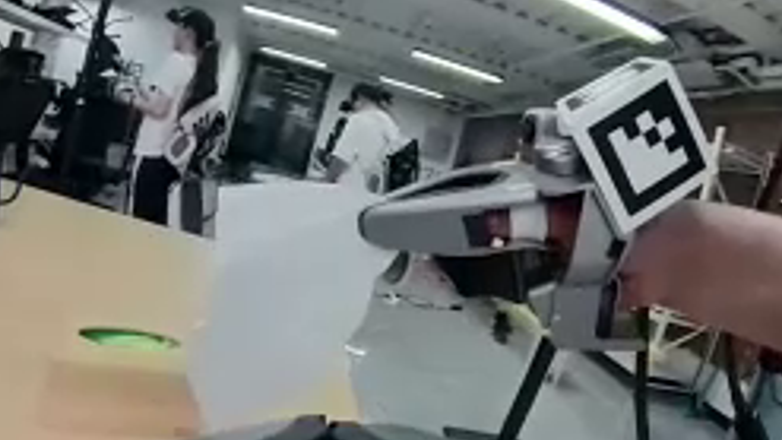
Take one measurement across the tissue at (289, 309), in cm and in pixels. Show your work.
Physical size ~ 9.5 cm
Edge pixels: (209, 292), (360, 325)
Apparent size = sqrt((360 - 209)**2 + (325 - 292)**2) = 155 px
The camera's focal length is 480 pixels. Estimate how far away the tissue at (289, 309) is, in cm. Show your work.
Depth = focal length * physical size / apparent size = 480 * 9.5 / 155 = 29.4 cm
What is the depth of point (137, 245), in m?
1.06
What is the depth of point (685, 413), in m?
2.76
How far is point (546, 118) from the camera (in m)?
0.27
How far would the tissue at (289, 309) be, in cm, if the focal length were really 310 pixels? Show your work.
Depth = focal length * physical size / apparent size = 310 * 9.5 / 155 = 19.0 cm
